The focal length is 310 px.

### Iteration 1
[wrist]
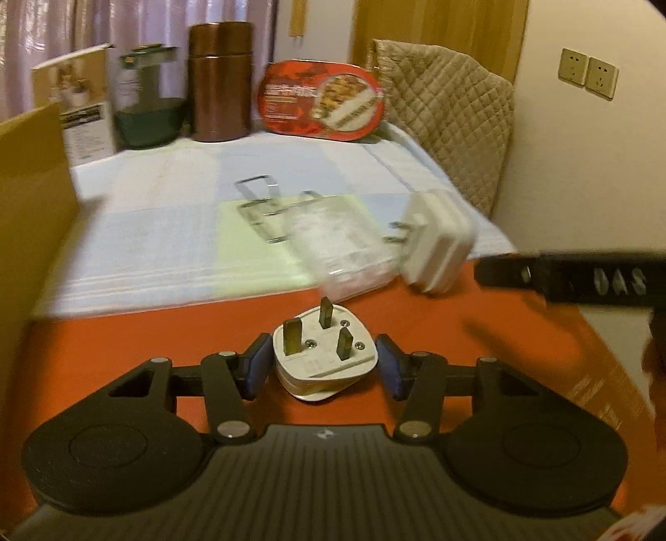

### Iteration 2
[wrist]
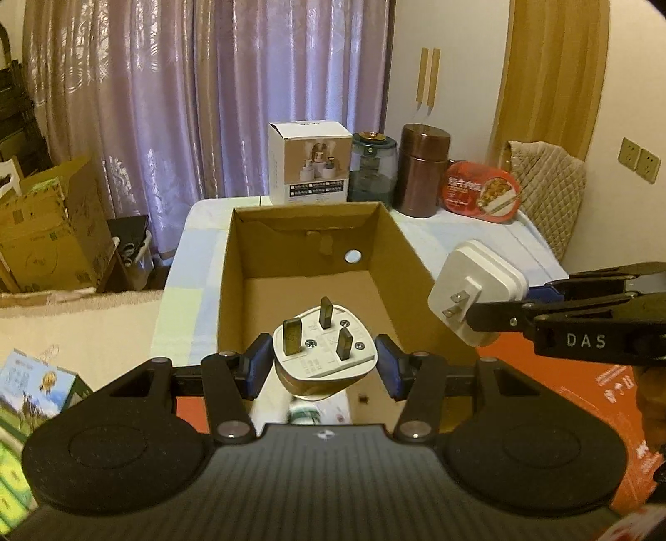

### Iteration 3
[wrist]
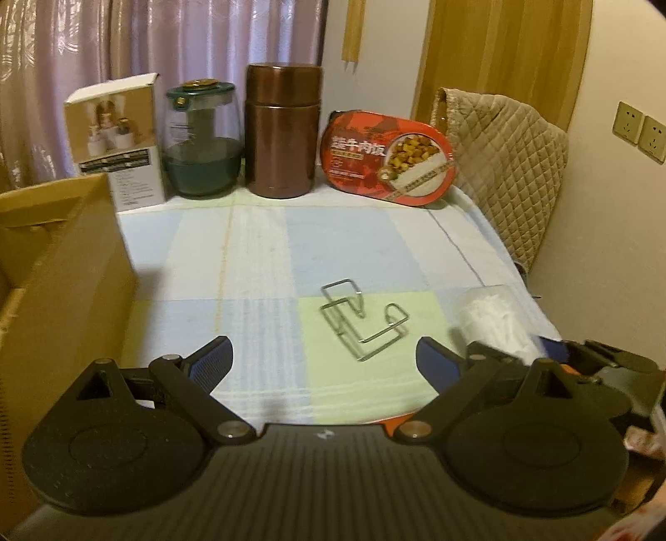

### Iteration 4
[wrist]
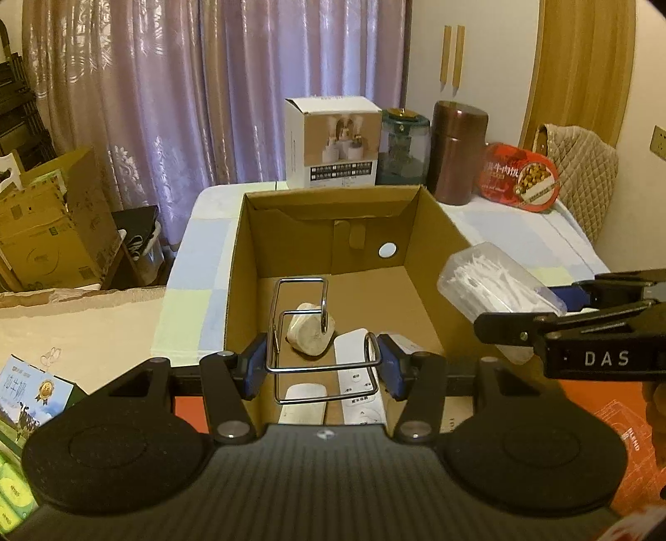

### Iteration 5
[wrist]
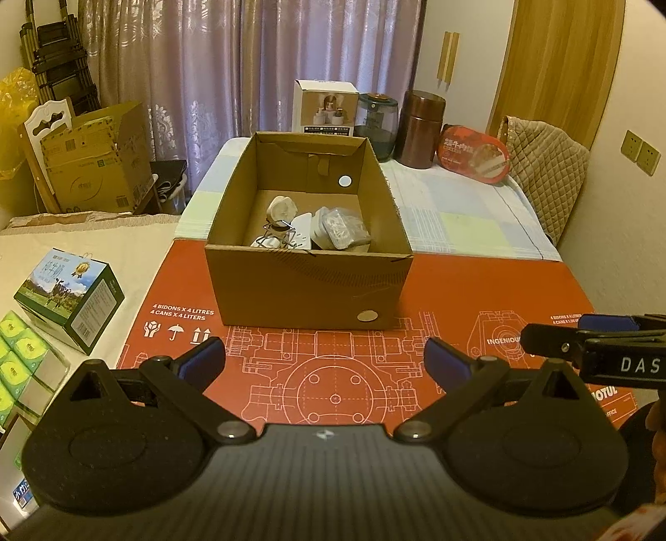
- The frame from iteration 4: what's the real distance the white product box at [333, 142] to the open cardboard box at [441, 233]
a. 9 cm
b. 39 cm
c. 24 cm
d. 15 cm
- c
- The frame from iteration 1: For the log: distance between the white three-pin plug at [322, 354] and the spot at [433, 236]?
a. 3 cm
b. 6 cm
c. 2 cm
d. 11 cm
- d
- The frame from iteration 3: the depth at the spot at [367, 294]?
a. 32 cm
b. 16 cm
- a
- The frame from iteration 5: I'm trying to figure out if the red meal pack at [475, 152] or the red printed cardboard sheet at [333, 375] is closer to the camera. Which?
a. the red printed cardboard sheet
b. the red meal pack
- a
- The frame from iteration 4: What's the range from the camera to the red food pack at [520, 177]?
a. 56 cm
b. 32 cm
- a
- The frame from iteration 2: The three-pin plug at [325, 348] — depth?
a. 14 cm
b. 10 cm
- a
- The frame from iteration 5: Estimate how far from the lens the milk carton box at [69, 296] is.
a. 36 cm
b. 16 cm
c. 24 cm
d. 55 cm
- d
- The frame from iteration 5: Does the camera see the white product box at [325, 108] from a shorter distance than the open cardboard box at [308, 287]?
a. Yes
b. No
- b
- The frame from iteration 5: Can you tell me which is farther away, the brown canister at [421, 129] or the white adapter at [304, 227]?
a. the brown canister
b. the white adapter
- a
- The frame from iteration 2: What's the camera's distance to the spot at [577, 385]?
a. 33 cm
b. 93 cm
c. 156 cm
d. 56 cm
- a
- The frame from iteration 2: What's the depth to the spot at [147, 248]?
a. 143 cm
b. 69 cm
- a
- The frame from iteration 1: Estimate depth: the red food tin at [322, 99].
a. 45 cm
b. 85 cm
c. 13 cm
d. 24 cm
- a
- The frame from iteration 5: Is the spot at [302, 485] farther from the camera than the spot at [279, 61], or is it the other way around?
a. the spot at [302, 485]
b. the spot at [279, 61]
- b
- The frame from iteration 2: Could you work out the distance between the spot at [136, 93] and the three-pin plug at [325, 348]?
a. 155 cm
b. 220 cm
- a
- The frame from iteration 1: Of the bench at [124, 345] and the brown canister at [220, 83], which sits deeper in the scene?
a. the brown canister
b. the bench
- a
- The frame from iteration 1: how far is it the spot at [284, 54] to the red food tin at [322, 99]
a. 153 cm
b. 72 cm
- b
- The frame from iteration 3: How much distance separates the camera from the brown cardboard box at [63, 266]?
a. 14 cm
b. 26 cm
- a
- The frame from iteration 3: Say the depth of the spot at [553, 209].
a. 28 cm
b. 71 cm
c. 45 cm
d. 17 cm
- b
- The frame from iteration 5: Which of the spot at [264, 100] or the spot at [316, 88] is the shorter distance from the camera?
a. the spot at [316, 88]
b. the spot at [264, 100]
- a
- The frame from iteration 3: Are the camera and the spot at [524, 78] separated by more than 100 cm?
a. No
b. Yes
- a
